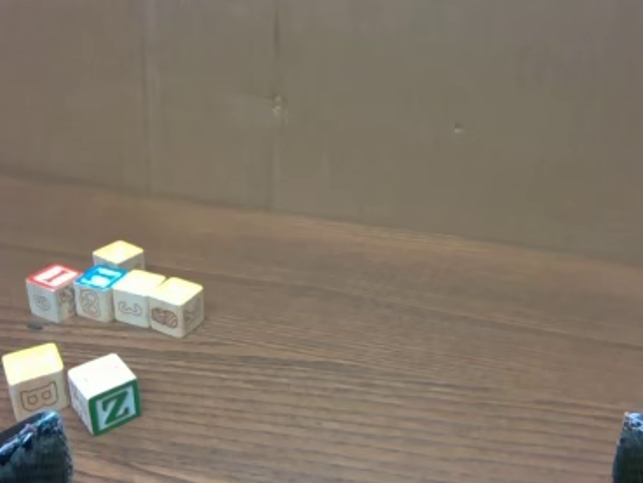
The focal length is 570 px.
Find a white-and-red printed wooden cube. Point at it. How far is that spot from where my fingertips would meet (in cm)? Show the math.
Where the fingertips would meet: pixel (337, 444), depth ≈ 9.5 cm
White-and-red printed wooden cube: pixel (51, 292), depth ≈ 41.5 cm
Forward = object depth - fingertip depth = 41.5 - 9.5 = 32.0 cm
Right of the fingertips ≈ -21.1 cm
Down from the fingertips ≈ 0.6 cm
Total distance = √(forward² + right² + down²) = √(32.0² + (-21.1)² + 0.6²) = 38.3 cm
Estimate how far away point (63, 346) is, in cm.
40.1
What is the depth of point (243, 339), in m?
0.43
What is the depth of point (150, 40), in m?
0.60
